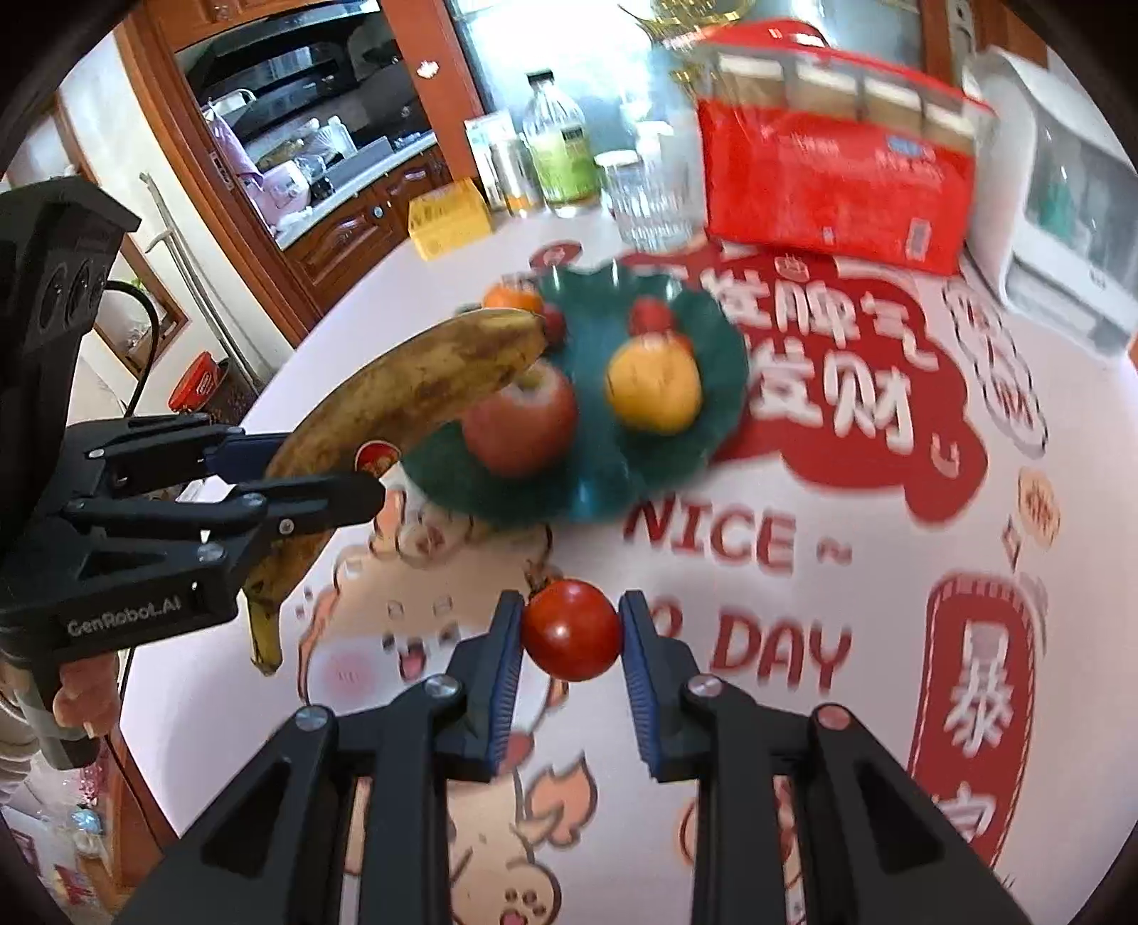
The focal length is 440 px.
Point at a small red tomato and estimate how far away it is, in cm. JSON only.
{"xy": [570, 627], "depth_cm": 10.4}
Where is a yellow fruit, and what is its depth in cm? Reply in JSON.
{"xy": [653, 390], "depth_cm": 21.6}
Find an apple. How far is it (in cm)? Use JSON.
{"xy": [516, 432], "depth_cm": 21.8}
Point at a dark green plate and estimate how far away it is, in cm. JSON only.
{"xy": [614, 467], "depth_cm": 24.6}
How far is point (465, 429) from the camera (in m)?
0.236
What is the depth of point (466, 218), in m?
0.455
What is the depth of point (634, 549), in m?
0.225
